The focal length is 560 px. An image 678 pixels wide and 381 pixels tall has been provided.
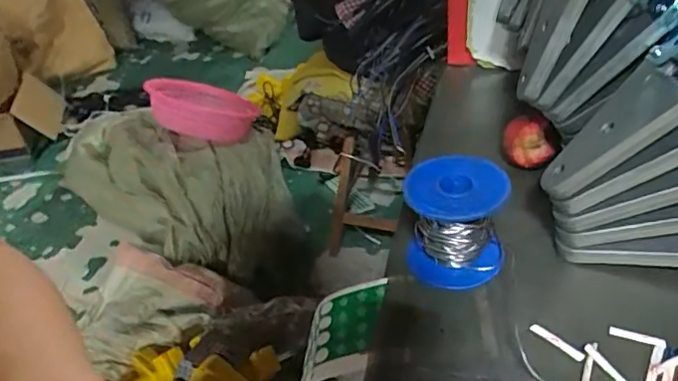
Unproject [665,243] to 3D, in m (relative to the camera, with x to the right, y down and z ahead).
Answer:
(0.205, 0.033, 0.329)

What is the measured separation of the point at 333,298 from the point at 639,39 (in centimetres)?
25.5

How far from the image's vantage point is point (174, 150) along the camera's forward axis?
158.1 centimetres

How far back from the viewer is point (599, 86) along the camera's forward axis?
364 millimetres

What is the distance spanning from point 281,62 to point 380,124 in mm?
1393

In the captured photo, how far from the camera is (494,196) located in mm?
328

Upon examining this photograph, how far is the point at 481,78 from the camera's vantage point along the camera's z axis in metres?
0.61

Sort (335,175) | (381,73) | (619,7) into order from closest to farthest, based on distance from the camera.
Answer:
(619,7)
(381,73)
(335,175)

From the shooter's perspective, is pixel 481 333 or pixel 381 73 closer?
pixel 481 333

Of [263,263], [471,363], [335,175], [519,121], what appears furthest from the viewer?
[335,175]

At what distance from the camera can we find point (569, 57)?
362 millimetres

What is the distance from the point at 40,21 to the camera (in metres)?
2.20

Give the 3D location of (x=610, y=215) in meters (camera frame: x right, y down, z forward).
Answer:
(0.166, 0.015, 0.324)

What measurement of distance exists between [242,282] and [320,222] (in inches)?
14.02

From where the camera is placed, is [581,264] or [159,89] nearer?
[581,264]

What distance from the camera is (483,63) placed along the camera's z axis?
0.60 m

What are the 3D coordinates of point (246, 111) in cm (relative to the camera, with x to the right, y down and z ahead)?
(-27.1, -23.2, 173.0)

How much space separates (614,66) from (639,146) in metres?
0.08

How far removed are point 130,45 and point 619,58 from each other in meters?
2.58

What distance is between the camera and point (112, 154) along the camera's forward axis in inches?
63.64

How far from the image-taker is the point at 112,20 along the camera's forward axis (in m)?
2.59

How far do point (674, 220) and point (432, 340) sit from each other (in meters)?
0.16
